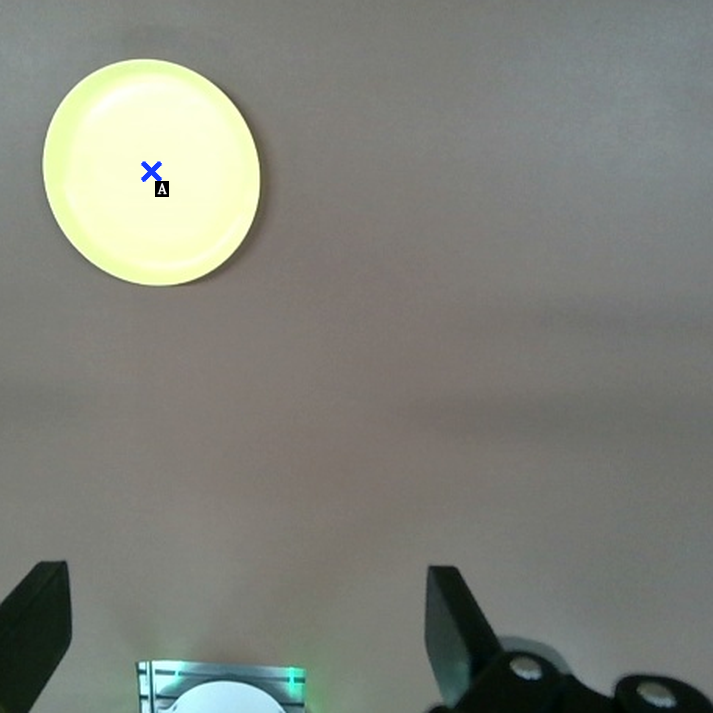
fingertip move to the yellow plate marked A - 4.4 inches left, 7.1 inches up, 15.2 inches forward.
